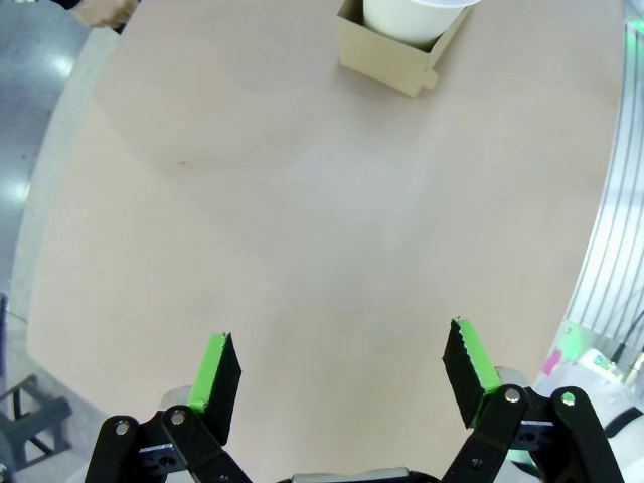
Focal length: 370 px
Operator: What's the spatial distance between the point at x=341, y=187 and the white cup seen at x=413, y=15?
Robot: 174 millimetres
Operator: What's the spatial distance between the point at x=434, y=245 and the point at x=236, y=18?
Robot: 324 millimetres
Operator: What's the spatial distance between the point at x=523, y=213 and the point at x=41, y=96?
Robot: 2047 millimetres
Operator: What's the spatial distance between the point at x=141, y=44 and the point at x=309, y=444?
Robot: 498 millimetres
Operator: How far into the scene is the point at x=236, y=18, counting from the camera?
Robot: 346 millimetres
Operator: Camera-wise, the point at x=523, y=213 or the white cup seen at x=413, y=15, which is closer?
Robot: the white cup seen at x=413, y=15
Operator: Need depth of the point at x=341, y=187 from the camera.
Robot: 341 millimetres
